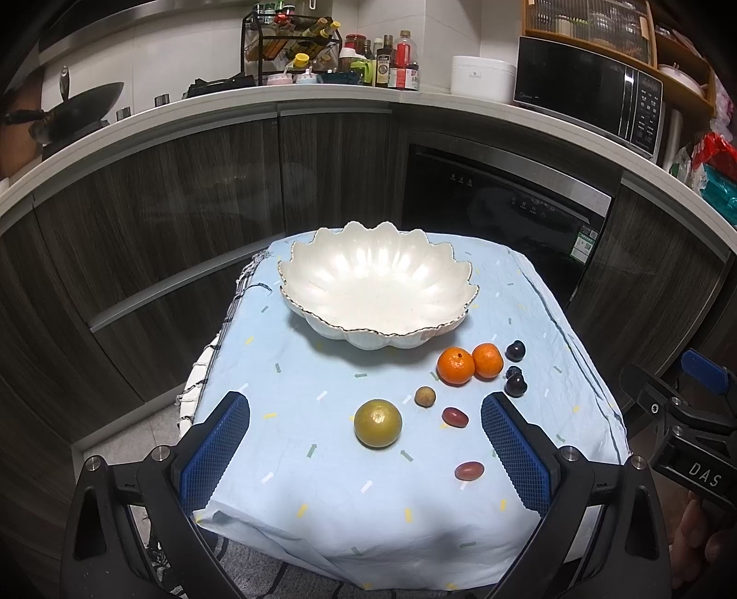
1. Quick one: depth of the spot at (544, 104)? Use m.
about 0.49 metres
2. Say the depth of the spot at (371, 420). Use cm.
about 25 centimetres
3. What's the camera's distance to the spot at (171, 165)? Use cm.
about 41 centimetres
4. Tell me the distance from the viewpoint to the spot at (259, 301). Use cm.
about 42 centimetres
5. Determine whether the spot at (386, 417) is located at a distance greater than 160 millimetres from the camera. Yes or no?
yes
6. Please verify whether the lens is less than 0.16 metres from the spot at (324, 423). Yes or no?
no
